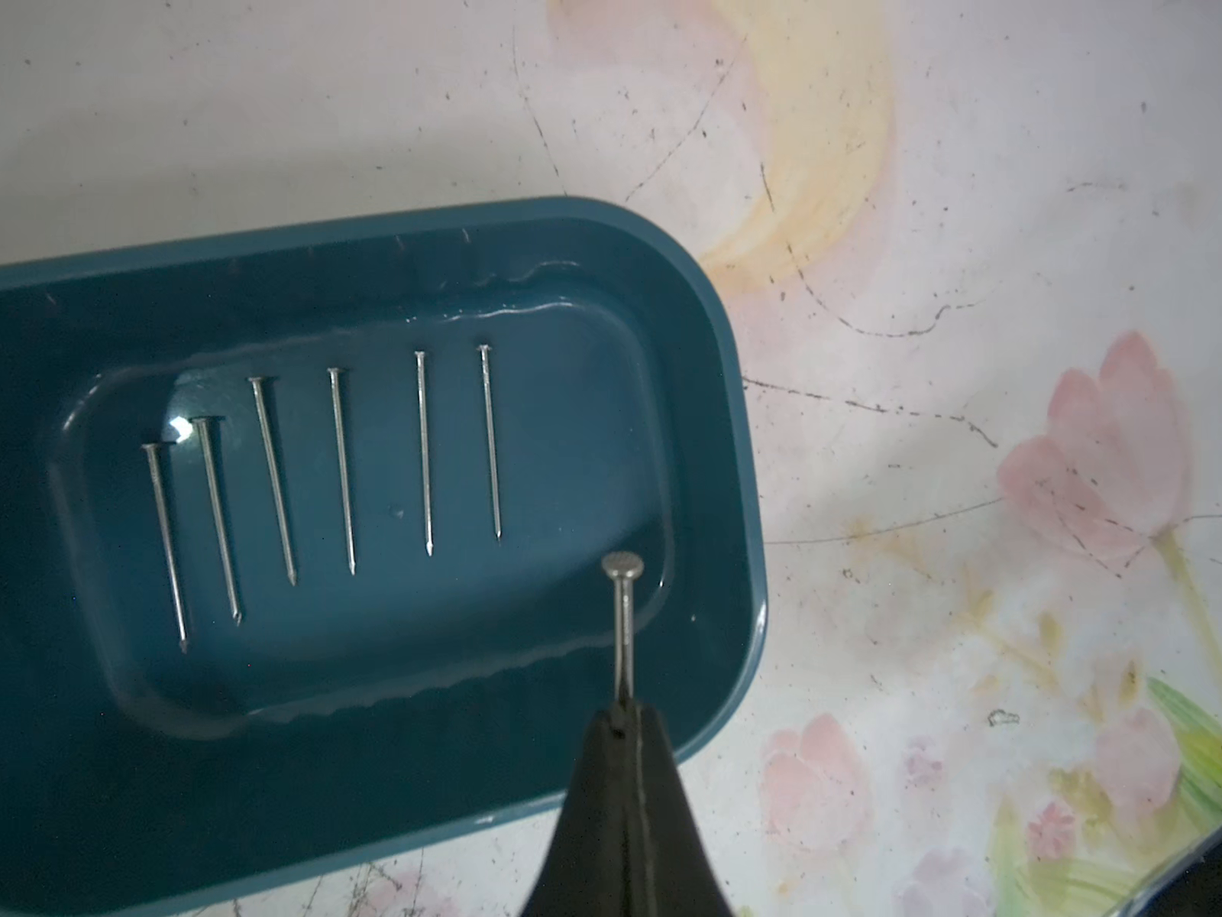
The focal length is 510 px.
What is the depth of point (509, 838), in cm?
22.4
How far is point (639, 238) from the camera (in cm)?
14.3
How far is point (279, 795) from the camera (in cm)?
17.3
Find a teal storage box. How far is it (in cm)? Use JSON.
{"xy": [716, 492], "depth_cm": 17.4}
